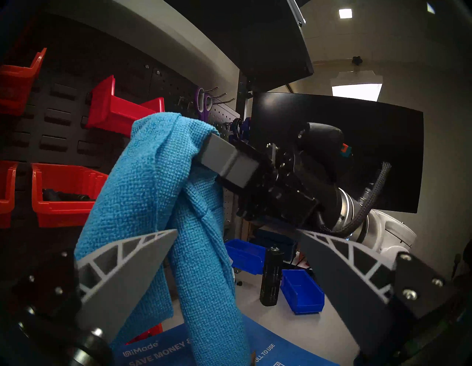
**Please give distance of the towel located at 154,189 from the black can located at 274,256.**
564 millimetres

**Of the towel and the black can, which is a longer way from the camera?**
the black can

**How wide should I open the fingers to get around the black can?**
65 millimetres

